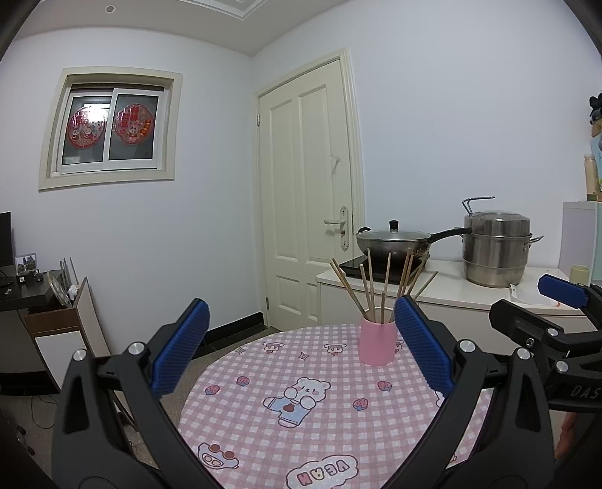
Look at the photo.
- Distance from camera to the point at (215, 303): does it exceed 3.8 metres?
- no
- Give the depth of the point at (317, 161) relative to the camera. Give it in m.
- 1.40 metres
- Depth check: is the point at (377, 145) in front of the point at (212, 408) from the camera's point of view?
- no
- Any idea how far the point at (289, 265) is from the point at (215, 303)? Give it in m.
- 0.66 metres
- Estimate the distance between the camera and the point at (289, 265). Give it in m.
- 1.71 metres
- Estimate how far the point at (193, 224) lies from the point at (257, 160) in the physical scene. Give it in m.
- 0.73 metres
